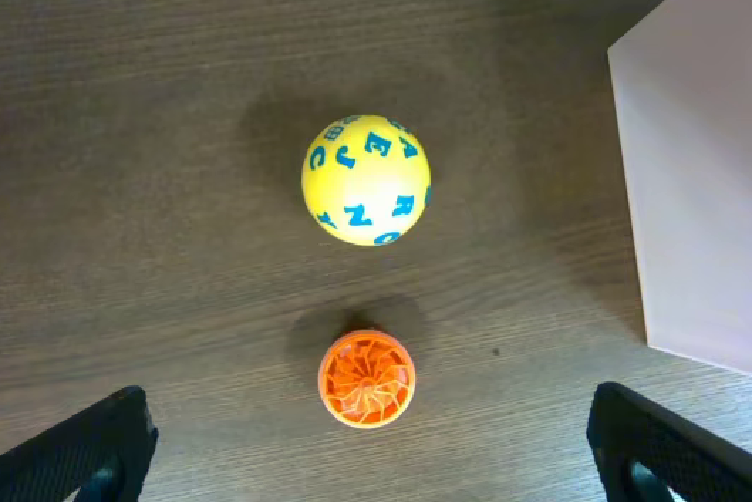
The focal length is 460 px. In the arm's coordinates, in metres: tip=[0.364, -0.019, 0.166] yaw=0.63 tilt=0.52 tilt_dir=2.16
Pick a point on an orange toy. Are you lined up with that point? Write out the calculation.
Orange toy: at (366, 378)
Spot straight below the gripper: (367, 328)
Gap right in the image ≈ 0.000 m
Gap up in the image ≈ -0.025 m
Image right, in the arm's axes = (cos(yaw), sin(yaw)) = (cos(0.63), sin(0.63)) = (0.808, 0.589)
Image up, in the arm's axes = (-sin(yaw), cos(yaw)) = (-0.589, 0.808)
Move = gap right × image right + gap up × image up = 0.000 × (0.808, 0.589) + (-0.025) × (-0.589, 0.808) = (0.015, -0.020) m
New position = tip + move = (0.364, -0.019) + (0.015, -0.020) = (0.379, -0.039) m
Length of the move = √(0.015² + (-0.020)²) = 0.025 m
Lined up (within 0.02 m)? 0.025 ≥ 0.02, so no
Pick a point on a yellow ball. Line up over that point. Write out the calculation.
Yellow ball: at (366, 172)
Spot straight below the gripper: (367, 328)
Gap right in the image ≈ -0.001 m
Gap up in the image ≈ 0.075 m
Image right, in the arm's axes = (cos(yaw), sin(yaw)) = (cos(0.63), sin(0.63)) = (0.808, 0.589)
Image up, in the arm's axes = (-sin(yaw), cos(yaw)) = (-0.589, 0.808)
Move = gap right × image right + gap up × image up = -0.001 × (0.808, 0.589) + 0.075 × (-0.589, 0.808) = (-0.045, 0.060) m
New position = tip + move = (0.364, -0.019) + (-0.045, 0.060) = (0.319, 0.041) m
Length of the move = √((-0.045)² + 0.060²) = 0.075 m
Lined up to begin with (within 0.02 m)? 0.075 ≥ 0.02, so no
